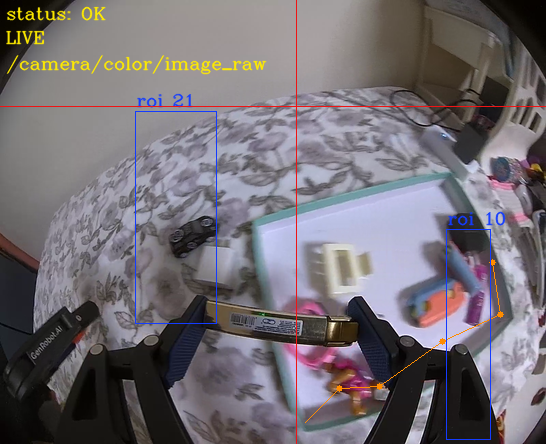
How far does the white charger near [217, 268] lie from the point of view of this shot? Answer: It's roughly 8.8 inches from the lens.
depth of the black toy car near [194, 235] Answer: About 9.9 inches.
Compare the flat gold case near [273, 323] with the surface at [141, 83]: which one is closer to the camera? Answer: That's the flat gold case near [273, 323].
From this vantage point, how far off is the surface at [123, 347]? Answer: 8.7 inches from the camera.
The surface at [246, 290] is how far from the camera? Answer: I'd estimate 9.2 inches.
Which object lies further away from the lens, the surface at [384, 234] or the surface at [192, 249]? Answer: The farther one is the surface at [192, 249].
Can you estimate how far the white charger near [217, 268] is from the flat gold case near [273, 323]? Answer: I get 5.5 inches.
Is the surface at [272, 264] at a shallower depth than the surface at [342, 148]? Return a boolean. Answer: True
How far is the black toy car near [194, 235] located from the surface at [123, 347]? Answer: Around 8.3 inches, point to point.
